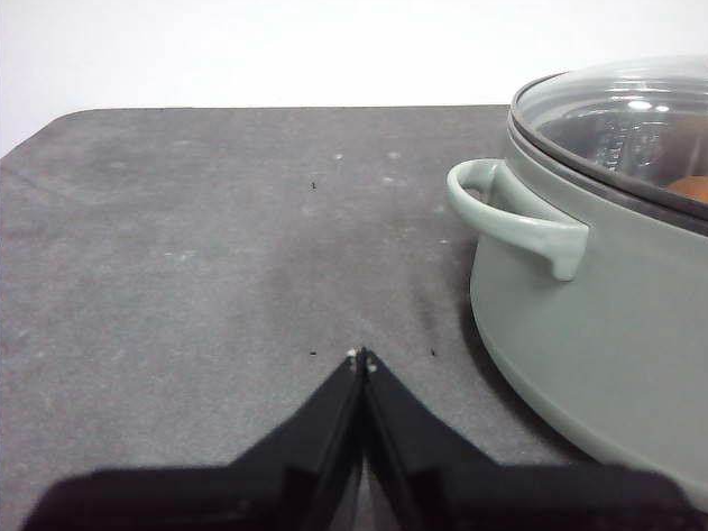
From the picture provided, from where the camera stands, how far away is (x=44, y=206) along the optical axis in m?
0.468

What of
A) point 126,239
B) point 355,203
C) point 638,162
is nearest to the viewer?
point 638,162

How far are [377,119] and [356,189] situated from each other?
0.233m

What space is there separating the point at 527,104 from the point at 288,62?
0.527 metres

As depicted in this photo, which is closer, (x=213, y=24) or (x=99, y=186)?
(x=99, y=186)

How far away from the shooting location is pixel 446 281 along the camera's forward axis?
369 mm

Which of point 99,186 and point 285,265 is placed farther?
point 99,186

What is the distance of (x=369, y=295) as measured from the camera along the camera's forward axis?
0.354m

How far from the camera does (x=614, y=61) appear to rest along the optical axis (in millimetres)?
760

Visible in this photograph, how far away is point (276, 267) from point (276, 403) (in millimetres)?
133

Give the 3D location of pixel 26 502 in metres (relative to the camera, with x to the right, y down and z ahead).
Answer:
(-0.144, 0.105, 0.226)

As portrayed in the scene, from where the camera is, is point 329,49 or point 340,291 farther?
point 329,49

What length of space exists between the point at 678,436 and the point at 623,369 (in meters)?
0.029

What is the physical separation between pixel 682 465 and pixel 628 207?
0.328 feet

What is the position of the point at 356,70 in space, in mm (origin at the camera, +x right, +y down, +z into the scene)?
(3, -281, 734)

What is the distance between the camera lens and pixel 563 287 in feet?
0.671

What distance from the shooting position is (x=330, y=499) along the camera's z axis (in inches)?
3.31

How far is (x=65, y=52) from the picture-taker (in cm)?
69.1

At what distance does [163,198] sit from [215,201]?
5.0cm

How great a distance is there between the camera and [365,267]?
0.384 meters

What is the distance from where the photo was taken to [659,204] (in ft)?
0.549

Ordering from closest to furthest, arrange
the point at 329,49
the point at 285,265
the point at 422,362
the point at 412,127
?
the point at 422,362 → the point at 285,265 → the point at 412,127 → the point at 329,49

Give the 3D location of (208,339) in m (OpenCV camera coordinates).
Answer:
(-0.090, 0.046, 0.315)
